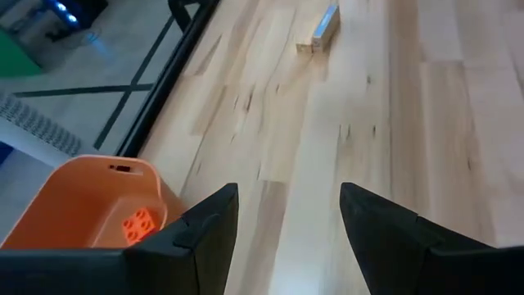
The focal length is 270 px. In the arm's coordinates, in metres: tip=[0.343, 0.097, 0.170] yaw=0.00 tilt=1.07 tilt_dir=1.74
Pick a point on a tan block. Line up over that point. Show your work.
Tan block: at (318, 29)
Spot straight below the gripper: (332, 285)
Offset right in the picture ~ 0.039 m (as if seen from straight overhead; perspective puts the point's pixel left of the landing spot)
Offset up in the picture ~ 0.314 m
Picture right, in the arm's axes = (cos(yaw), sin(yaw)) = (cos(0.00), sin(0.00)) = (1.000, 0.000)
Picture up, in the arm's axes = (-sin(yaw), cos(yaw)) = (0.000, 1.000)
Move = offset right * picture right + offset up * picture up = 0.039 * (1.000, 0.000) + 0.314 * (0.000, 1.000) = (0.039, 0.314) m
Target = tip + move = (0.343, 0.097) + (0.039, 0.314) = (0.382, 0.411) m
Distance to move = sqrt(0.039**2 + 0.314**2) = 0.316 m
Already lined up (within 0.02 m)? 0.316 >= 0.02, so no
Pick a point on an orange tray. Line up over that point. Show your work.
Orange tray: at (78, 204)
Spot straight below the gripper: (332, 285)
Offset right in the picture ~ -0.266 m
Offset up in the picture ~ 0.090 m
Picture right, in the arm's axes = (cos(yaw), sin(yaw)) = (cos(0.00), sin(0.00)) = (1.000, 0.000)
Picture up, in the arm's axes = (-sin(yaw), cos(yaw)) = (0.000, 1.000)
Move = offset right * picture right + offset up * picture up = -0.266 * (1.000, 0.000) + 0.090 * (0.000, 1.000) = (-0.266, 0.090) m
Target = tip + move = (0.343, 0.097) + (-0.266, 0.090) = (0.077, 0.187) m
Distance to move = sqrt((-0.266)**2 + 0.090**2) = 0.281 m
Already lined up (within 0.02 m)? 0.281 >= 0.02, so no
